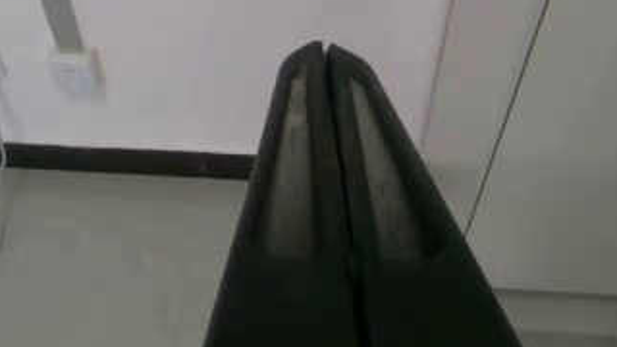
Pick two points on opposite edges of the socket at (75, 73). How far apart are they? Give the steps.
Physical size ~ 7.1 cm
Edge pixels: (51, 73), (101, 73)
Apparent size = 101 - 51 = 50 px
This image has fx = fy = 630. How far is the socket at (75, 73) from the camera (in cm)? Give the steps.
Distance from the camera = focal length * physical size / apparent size = 630 * 7.1 / 50 = 89.5 cm
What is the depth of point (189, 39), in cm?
86.9
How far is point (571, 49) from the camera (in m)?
0.513
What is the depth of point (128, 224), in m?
1.007
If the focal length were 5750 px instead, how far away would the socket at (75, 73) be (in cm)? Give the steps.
Distance from the camera = focal length * physical size / apparent size = 5750 * 7.1 / 50 = 816.5 cm
